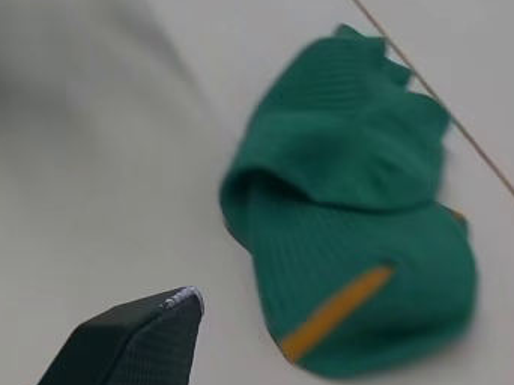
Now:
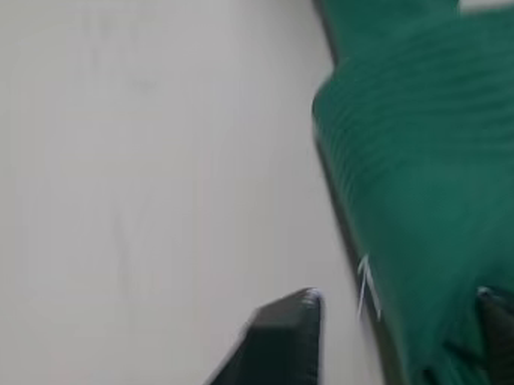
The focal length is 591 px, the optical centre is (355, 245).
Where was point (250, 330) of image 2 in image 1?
on the gripper
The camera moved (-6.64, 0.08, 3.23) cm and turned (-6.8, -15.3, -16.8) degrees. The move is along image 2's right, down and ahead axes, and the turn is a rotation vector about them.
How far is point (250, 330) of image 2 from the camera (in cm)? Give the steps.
In image 1: it moves with the camera, so can't triangulate
Depth ≈ 7.9 cm
